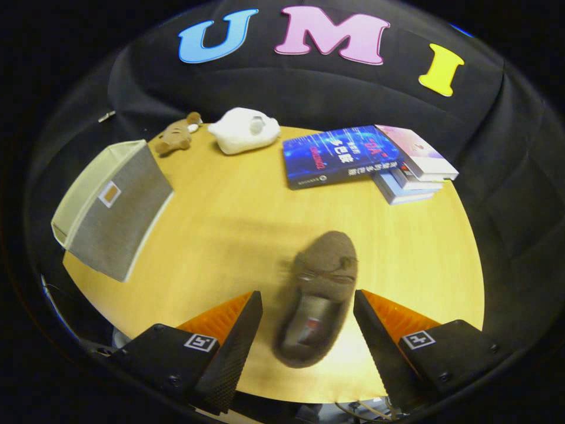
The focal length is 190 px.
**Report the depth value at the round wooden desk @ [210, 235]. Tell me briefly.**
Somewhere near 35.1 centimeters.

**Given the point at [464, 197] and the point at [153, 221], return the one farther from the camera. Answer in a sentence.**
It would be the point at [464, 197].

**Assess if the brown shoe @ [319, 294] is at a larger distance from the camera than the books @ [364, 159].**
No

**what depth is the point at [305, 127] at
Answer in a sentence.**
It's about 67.2 centimeters away.

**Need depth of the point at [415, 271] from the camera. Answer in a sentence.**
The point at [415, 271] sits about 27.3 centimeters away.

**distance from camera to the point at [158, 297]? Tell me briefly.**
Maybe 26.5 centimeters.

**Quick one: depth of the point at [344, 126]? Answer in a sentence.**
That's 63.0 centimeters.

